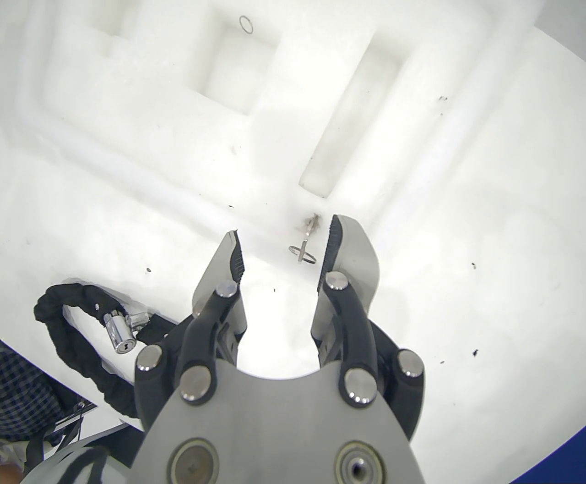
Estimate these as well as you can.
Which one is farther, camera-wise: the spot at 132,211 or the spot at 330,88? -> spot at 132,211
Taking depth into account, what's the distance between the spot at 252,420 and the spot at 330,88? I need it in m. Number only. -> 0.161
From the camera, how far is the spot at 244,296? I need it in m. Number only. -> 0.217
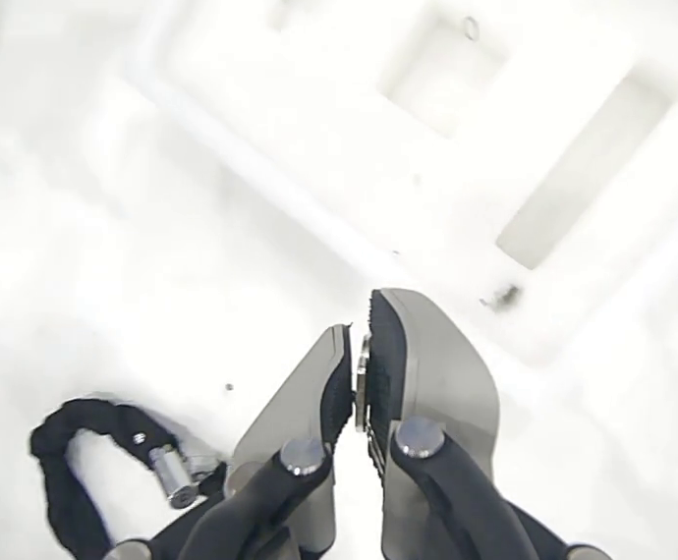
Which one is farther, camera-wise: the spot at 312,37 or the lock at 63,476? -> lock at 63,476
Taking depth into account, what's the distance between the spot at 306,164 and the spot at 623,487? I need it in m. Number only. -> 0.247
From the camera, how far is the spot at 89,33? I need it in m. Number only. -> 0.350
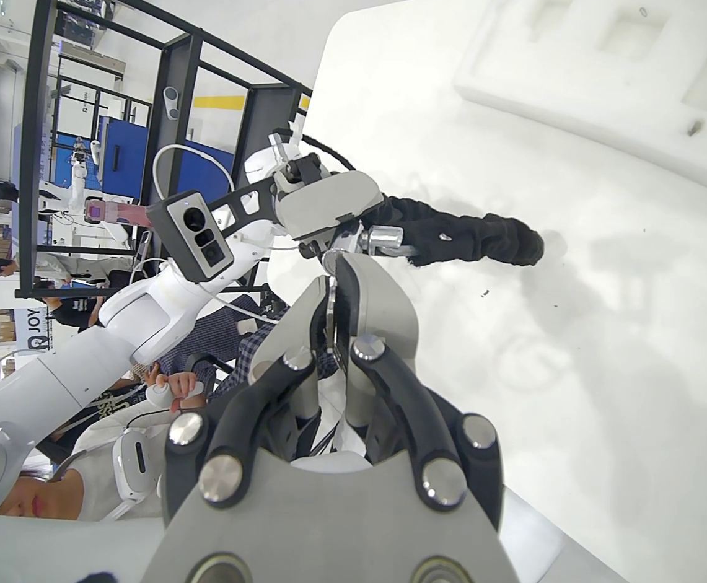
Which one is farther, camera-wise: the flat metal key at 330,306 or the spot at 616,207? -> spot at 616,207
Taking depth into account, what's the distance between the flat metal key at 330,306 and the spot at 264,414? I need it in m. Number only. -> 0.056
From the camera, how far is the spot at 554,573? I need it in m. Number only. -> 0.632
